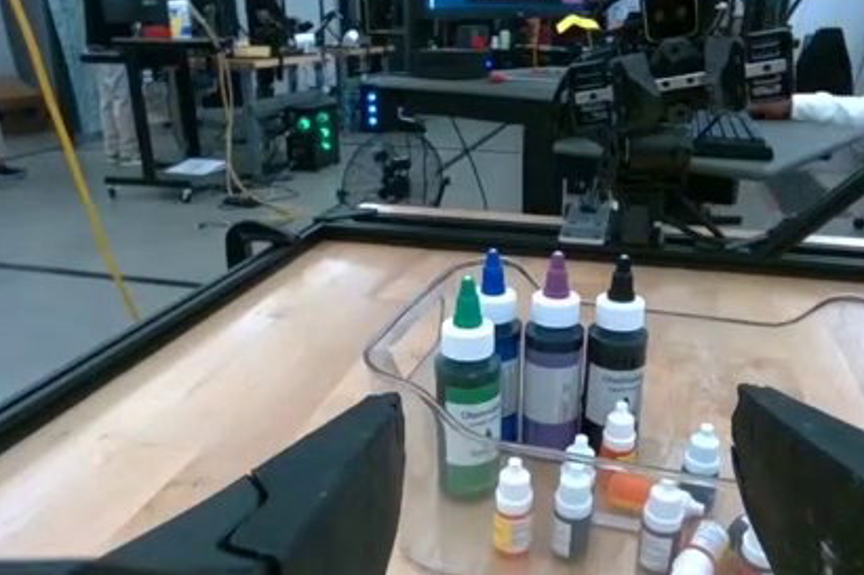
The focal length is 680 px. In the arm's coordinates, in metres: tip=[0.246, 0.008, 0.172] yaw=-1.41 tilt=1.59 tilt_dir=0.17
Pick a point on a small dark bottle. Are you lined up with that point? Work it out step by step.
Small dark bottle: at (618, 340)
Going straight down, the gripper lands: below the picture
Offset right in the picture ≈ 0.057 m
Offset up in the picture ≈ 0.255 m
Picture right, in the arm's axes = (cos(yaw), sin(yaw)) = (cos(-1.41), sin(-1.41)) = (0.160, -0.987)
Picture up, in the arm's axes = (-sin(yaw), cos(yaw)) = (0.987, 0.160)
Move = offset right × picture right + offset up × picture up = 0.057 × (0.160, -0.987) + 0.255 × (0.987, 0.160) = (0.261, -0.015) m
New position = tip + move = (0.246, 0.008) + (0.261, -0.015) = (0.507, -0.007) m
Length of the move = √(0.261² + (-0.015)²) = 0.261 m
Lined up (within 0.02 m)? 0.261 ≥ 0.02, so no
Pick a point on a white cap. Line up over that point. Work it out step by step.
White cap: at (517, 481)
Going straight down, the gripper lands: below the picture
Offset right in the picture ≈ 0.000 m
Offset up in the picture ≈ 0.169 m
Picture right, in the arm's axes = (cos(yaw), sin(yaw)) = (cos(-1.41), sin(-1.41)) = (0.160, -0.987)
Picture up, in the arm's axes = (-sin(yaw), cos(yaw)) = (0.987, 0.160)
Move = offset right × picture right + offset up × picture up = 0.000 × (0.160, -0.987) + 0.169 × (0.987, 0.160) = (0.167, 0.027) m
New position = tip + move = (0.246, 0.008) + (0.167, 0.027) = (0.413, 0.035) m
Length of the move = √(0.167² + 0.027²) = 0.169 m
Lined up already (within 0.02 m)? 0.169 ≥ 0.02, so no
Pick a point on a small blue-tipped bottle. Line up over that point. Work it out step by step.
Small blue-tipped bottle: at (498, 293)
Going straight down, the gripper lands: below the picture
Offset right in the picture ≈ -0.012 m
Offset up in the picture ≈ 0.264 m
Picture right, in the arm's axes = (cos(yaw), sin(yaw)) = (cos(-1.41), sin(-1.41)) = (0.160, -0.987)
Picture up, in the arm's axes = (-sin(yaw), cos(yaw)) = (0.987, 0.160)
Move = offset right × picture right + offset up × picture up = -0.012 × (0.160, -0.987) + 0.264 × (0.987, 0.160) = (0.259, 0.054) m
New position = tip + move = (0.246, 0.008) + (0.259, 0.054) = (0.505, 0.062) m
Length of the move = √(0.259² + 0.054²) = 0.265 m
Lined up already (within 0.02 m)? 0.265 ≥ 0.02, so no
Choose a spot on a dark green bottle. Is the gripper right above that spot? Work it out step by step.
Dark green bottle: at (468, 361)
Going straight down, the gripper lands: below the picture
Offset right in the picture ≈ -0.026 m
Offset up in the picture ≈ 0.227 m
Picture right, in the arm's axes = (cos(yaw), sin(yaw)) = (cos(-1.41), sin(-1.41)) = (0.160, -0.987)
Picture up, in the arm's axes = (-sin(yaw), cos(yaw)) = (0.987, 0.160)
Move = offset right × picture right + offset up × picture up = -0.026 × (0.160, -0.987) + 0.227 × (0.987, 0.160) = (0.220, 0.062) m
New position = tip + move = (0.246, 0.008) + (0.220, 0.062) = (0.466, 0.070) m
Length of the move = √(0.220² + 0.062²) = 0.229 m
Lined up (within 0.02 m)? 0.229 ≥ 0.02, so no
